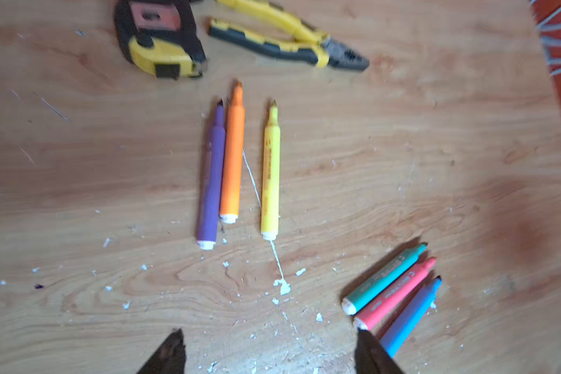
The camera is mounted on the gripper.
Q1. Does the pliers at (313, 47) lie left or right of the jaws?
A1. Right, I think.

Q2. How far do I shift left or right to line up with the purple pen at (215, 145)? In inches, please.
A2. Looks like 1.6 inches to the left.

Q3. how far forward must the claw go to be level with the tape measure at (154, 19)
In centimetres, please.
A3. 18.1 centimetres along the approach axis.

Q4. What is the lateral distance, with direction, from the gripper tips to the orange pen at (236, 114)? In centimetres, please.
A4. For the orange pen at (236, 114): 2.3 centimetres to the left.

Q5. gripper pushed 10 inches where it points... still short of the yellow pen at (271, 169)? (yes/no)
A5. no

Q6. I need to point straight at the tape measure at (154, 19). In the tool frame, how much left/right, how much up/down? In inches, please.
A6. In the tool frame, pointing the fingers straight at the tape measure at (154, 19) calls for a shift of 3.3 inches to the left and 4.2 inches up.

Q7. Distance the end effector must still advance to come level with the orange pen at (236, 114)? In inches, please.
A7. Around 7.3 inches to go.

